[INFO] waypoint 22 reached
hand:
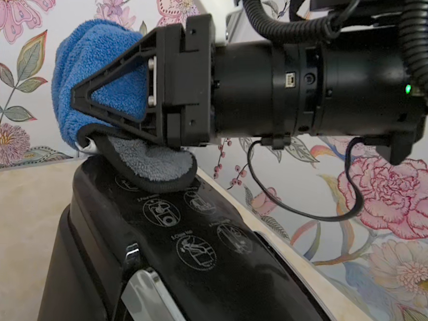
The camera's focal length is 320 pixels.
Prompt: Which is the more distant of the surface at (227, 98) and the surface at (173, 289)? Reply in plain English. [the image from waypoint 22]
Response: Of the surface at (227, 98) and the surface at (173, 289), the one with the larger depth is the surface at (227, 98).

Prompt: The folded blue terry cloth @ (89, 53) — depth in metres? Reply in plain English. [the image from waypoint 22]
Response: The folded blue terry cloth @ (89, 53) has a depth from the camera of 0.210 m.

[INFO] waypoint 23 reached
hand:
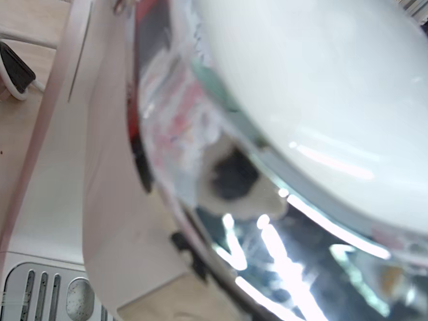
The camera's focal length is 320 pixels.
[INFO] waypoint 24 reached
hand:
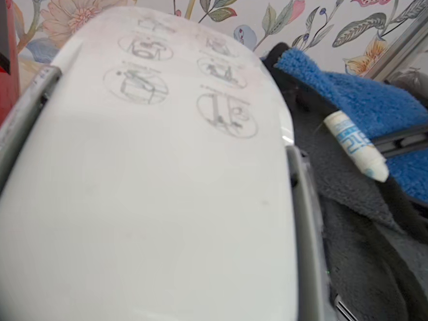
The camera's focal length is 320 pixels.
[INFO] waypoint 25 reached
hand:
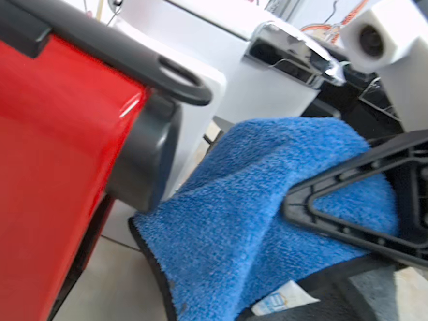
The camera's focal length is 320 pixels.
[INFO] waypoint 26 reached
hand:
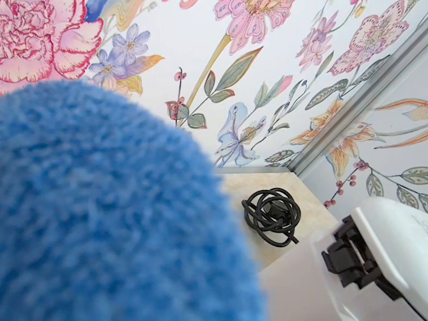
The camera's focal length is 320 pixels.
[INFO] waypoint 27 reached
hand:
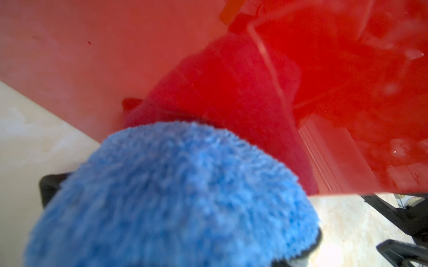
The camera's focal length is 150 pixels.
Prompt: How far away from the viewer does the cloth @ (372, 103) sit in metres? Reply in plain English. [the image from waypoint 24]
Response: The range from the camera to the cloth @ (372, 103) is 0.175 m.

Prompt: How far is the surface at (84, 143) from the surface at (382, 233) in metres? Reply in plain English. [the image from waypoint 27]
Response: distance from the surface at (84, 143) to the surface at (382, 233) is roughly 0.544 m

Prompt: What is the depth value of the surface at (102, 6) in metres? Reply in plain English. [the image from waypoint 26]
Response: The camera depth at the surface at (102, 6) is 0.317 m.

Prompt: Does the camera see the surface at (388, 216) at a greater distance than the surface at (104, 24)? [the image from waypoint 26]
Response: no

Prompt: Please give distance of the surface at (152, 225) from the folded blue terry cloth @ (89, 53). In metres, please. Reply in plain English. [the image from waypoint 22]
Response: Measured in 3D, the distance from the surface at (152, 225) to the folded blue terry cloth @ (89, 53) is 0.119 m.

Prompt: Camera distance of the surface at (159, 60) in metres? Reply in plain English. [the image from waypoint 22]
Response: Relative to the camera, the surface at (159, 60) sits at a depth of 0.175 m.

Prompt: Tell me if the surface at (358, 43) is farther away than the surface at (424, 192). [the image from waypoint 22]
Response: no

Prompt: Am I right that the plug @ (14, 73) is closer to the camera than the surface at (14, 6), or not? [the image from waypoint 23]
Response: yes

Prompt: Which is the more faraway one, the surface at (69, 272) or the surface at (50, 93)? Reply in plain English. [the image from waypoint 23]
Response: Between the surface at (69, 272) and the surface at (50, 93), the object deeper in the scene is the surface at (69, 272).

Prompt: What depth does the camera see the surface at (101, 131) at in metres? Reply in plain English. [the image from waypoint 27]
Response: The depth of the surface at (101, 131) is 0.105 m.

